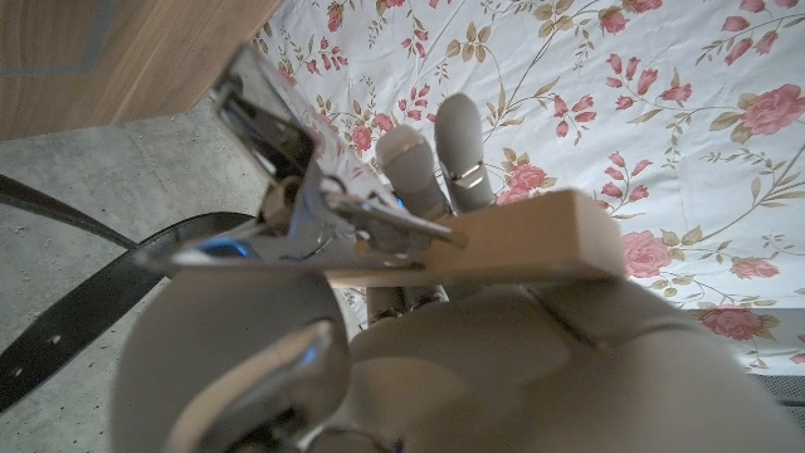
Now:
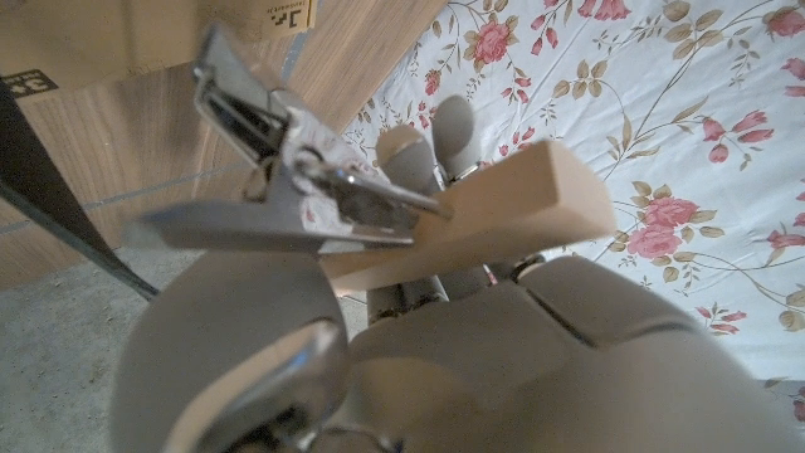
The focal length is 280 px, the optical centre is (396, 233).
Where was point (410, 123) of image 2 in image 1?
[312, 62]
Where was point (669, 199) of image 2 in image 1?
[527, 166]
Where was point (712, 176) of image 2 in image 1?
[556, 149]
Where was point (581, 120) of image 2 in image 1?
[468, 83]
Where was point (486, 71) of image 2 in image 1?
[387, 15]
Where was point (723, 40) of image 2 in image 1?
[573, 27]
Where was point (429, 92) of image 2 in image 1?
[331, 28]
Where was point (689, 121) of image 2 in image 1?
[545, 97]
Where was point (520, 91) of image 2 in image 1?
[418, 44]
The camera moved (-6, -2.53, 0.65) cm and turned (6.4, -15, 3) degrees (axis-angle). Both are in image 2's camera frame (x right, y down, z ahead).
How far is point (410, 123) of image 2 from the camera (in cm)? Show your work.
Same point in image 1: (312, 62)
Lens distortion: small, but non-square pixels can throw off triangulation
Depth ≈ 62.8 cm
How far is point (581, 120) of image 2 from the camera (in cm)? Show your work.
Same point in image 1: (468, 83)
Lens distortion: small, but non-square pixels can throw off triangulation
Depth ≈ 43.6 cm
